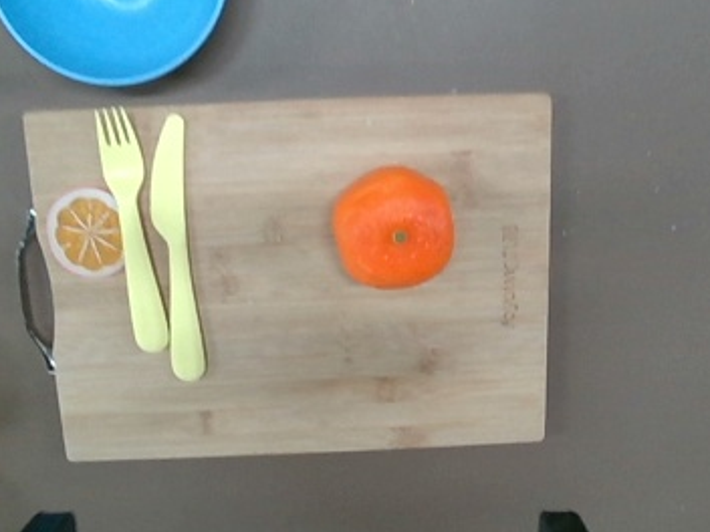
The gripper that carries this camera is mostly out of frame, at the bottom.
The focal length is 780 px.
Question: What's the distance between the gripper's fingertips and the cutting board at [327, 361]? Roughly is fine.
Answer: approx 360 mm

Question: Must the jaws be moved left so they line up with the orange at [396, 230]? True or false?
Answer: false

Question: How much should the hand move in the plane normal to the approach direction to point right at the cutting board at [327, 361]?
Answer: You'd move 11 mm left and 54 mm down.

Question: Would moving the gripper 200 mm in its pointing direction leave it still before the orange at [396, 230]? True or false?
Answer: true

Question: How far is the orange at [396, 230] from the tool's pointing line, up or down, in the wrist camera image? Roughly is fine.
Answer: Should be 40 mm up.

